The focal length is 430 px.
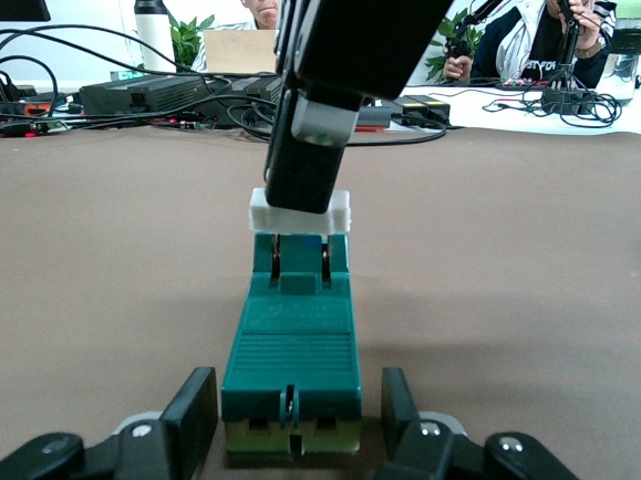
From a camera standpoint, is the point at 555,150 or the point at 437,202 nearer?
the point at 437,202

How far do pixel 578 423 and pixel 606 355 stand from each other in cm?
4.8

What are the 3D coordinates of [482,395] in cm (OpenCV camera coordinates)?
(6.3, 6.1, 16.3)

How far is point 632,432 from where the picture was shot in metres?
0.146

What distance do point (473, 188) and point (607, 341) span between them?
8.63 inches

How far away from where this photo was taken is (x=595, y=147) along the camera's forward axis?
1.721 ft

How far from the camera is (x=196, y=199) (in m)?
0.367

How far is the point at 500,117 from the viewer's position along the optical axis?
2.391ft

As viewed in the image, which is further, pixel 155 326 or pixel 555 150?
pixel 555 150

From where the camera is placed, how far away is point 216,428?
153 mm

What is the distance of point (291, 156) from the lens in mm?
160

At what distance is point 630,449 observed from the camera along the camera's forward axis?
0.458 ft

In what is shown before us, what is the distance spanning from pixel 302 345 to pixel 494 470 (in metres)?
0.070

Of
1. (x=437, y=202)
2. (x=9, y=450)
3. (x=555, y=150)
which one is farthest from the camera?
(x=555, y=150)

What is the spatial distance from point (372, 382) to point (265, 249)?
7.2cm

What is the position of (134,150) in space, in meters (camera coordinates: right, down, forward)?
(-0.224, -0.107, 0.523)

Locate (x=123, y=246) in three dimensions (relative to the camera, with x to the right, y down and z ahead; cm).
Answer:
(-13.1, 0.4, 28.8)

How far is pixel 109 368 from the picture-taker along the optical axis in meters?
0.181

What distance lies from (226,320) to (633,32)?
1.030 meters

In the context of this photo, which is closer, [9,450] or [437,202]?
[9,450]

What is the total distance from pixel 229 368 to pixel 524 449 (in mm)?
87

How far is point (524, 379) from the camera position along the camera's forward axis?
0.170m

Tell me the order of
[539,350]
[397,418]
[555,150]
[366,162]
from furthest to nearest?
[555,150] → [366,162] → [539,350] → [397,418]
